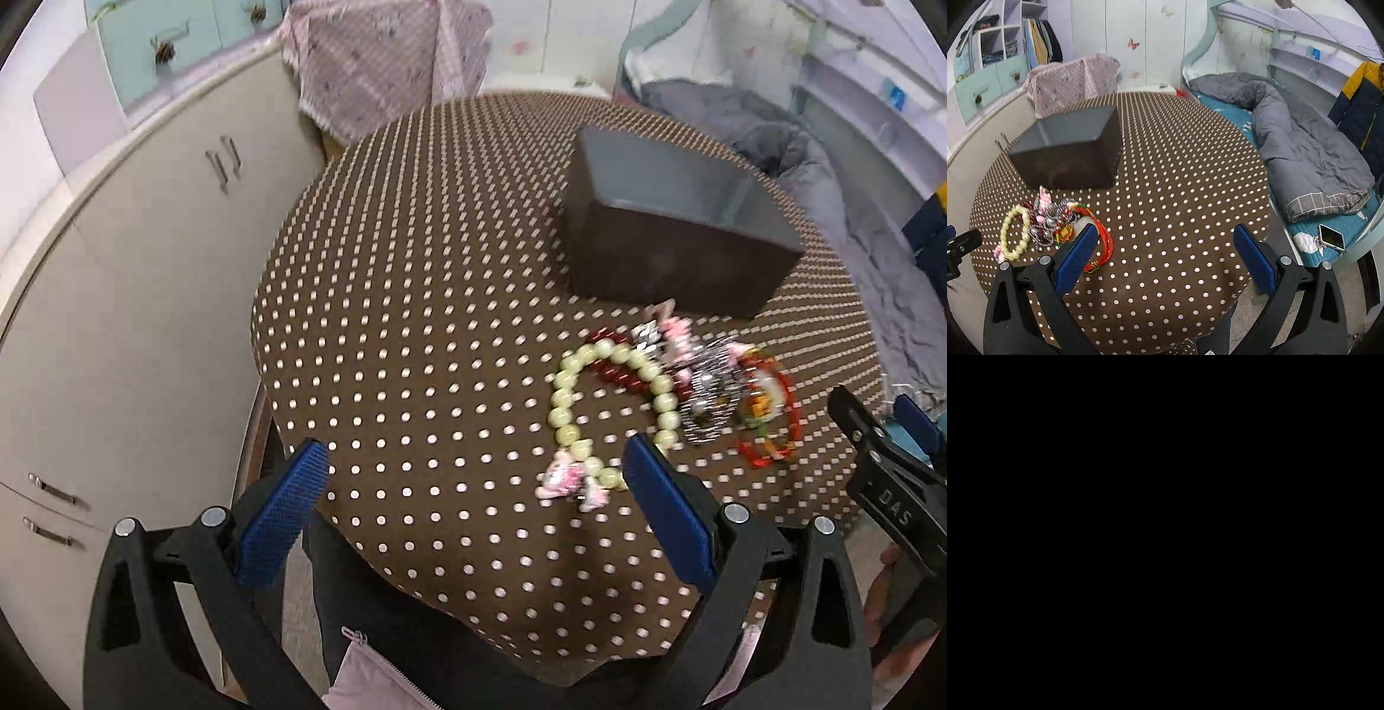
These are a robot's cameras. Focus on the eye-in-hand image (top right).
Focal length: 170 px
### Looking at this photo, what's the depth of the round table at x=1179, y=169 (cm)? Digits only.
21.4

### What's the camera's distance to the bed at x=1302, y=153 (cm)? Digits only.
54.2

### Which has more distance from the camera: pixel x=1277, y=217 or pixel x=1122, y=44?
pixel x=1122, y=44

### Give me the depth of pixel x=1138, y=104. In cm, please. Digits only.
38.0

### Assess if pixel x=1094, y=92 is at a larger distance from the camera than pixel x=1225, y=52.
no

